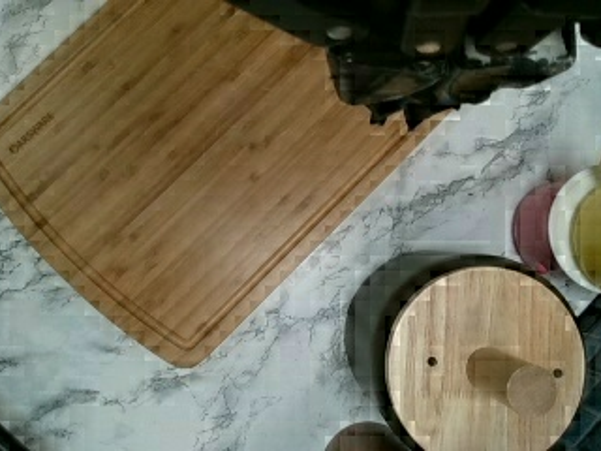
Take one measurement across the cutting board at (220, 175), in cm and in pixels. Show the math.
True span ≈ 29.4 cm
Endpoints: (75, 32), (303, 256)
Span in pixels = √((303 − 75)² + (256 − 32)²) = 320 px
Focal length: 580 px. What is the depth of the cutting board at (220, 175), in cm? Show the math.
Depth = focal length × true span / span in pixels = 580 × 29.4 / 320 = 53.3 cm
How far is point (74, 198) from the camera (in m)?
0.525
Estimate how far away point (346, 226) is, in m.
0.558
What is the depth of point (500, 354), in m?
0.384
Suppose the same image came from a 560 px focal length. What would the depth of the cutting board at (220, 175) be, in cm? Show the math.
Depth = focal length × true span / span in pixels = 560 × 29.4 / 320 = 51.5 cm
